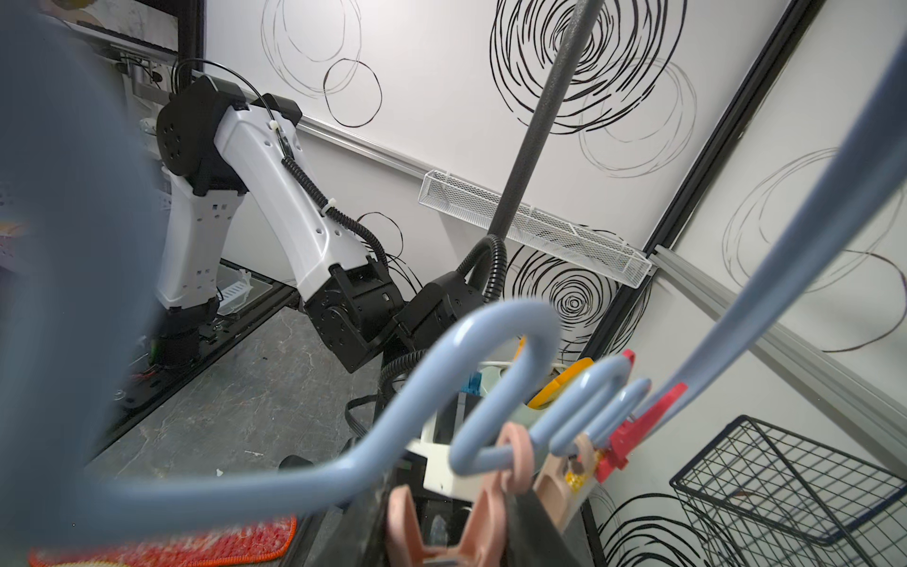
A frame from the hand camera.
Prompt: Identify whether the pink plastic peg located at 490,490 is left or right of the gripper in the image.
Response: right

